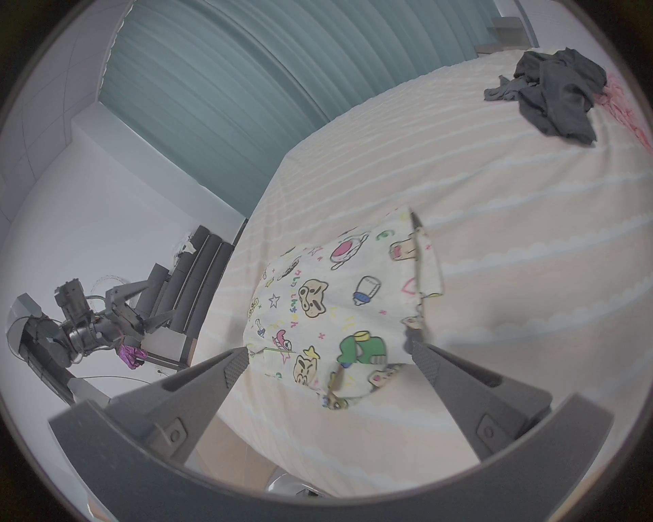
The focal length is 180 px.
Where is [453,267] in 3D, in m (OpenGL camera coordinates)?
(0.143, -0.007, -0.172)

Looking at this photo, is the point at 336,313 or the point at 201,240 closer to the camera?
the point at 336,313

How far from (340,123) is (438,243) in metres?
0.930

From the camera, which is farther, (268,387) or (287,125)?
(287,125)

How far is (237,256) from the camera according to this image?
65.1cm

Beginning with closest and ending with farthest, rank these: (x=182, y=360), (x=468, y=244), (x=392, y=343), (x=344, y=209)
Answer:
(x=392, y=343)
(x=468, y=244)
(x=344, y=209)
(x=182, y=360)

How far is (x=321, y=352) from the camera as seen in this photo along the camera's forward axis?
0.565ft

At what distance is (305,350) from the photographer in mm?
185

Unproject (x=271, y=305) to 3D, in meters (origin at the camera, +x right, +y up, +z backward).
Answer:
(-0.083, -0.068, -0.259)

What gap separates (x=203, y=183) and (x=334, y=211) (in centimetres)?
228.7

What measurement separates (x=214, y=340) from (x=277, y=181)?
791 millimetres

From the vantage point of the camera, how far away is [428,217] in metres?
0.224

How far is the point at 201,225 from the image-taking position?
1834mm

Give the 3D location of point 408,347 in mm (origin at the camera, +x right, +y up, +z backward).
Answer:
(71, -75, -133)

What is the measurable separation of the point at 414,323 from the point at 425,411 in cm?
8.5

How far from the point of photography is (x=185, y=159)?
150.9cm

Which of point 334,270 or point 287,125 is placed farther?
point 287,125

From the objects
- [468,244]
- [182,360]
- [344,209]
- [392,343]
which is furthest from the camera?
[182,360]

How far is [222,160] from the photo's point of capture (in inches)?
62.15

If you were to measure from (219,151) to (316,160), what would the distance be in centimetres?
155.6

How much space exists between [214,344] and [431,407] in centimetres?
51.7

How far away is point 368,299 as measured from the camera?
7.44 inches

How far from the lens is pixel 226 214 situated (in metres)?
2.116
